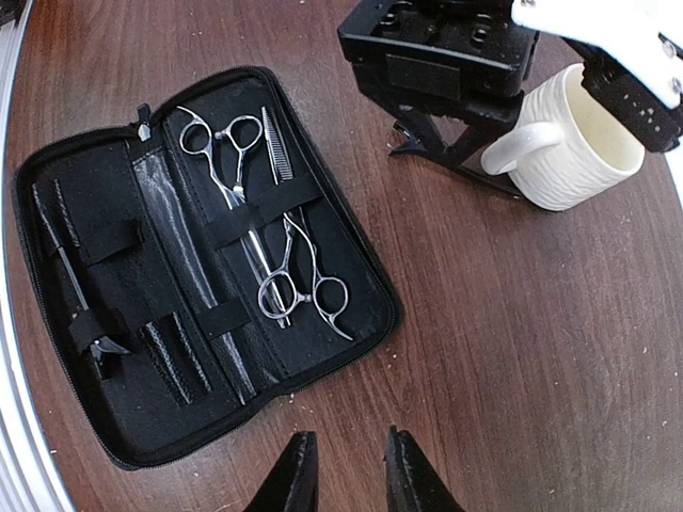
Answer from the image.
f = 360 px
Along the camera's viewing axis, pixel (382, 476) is 22.2 cm out.
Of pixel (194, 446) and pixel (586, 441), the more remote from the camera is pixel (586, 441).
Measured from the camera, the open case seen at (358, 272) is 23.3 cm away.
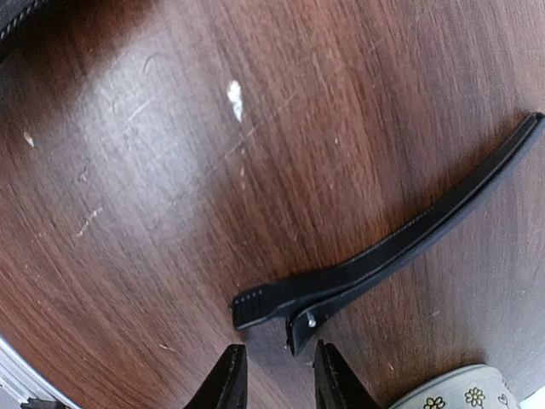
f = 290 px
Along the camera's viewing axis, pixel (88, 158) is 6.7 cm out.
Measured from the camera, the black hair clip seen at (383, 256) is 8.1 cm away.
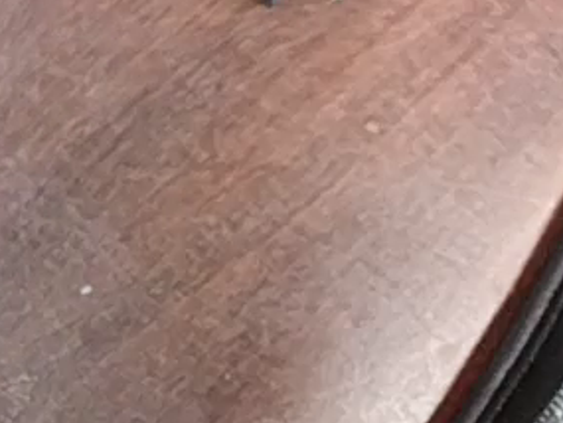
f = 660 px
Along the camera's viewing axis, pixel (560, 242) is 13.6 cm out.
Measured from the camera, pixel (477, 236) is 13.5 cm away.
